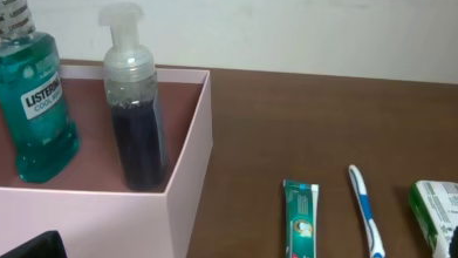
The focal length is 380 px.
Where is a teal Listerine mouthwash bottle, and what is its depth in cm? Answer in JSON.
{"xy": [21, 60], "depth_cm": 32.0}
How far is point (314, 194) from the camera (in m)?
0.354
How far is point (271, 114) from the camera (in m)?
0.508
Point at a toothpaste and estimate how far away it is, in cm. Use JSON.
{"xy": [302, 194], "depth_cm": 34.9}
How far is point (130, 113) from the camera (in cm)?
32.4
